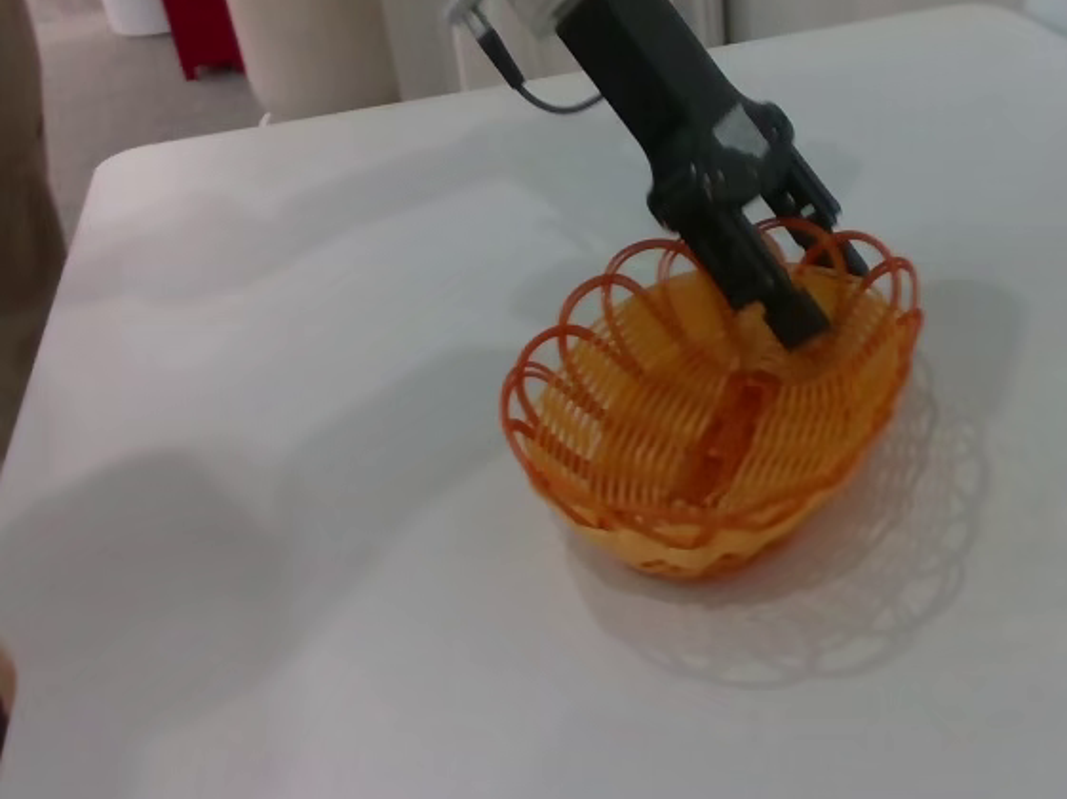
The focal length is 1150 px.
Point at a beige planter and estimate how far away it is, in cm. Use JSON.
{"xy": [307, 12], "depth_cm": 181.1}
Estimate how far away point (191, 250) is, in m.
0.578
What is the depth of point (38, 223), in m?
0.794
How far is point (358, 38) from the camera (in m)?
1.863
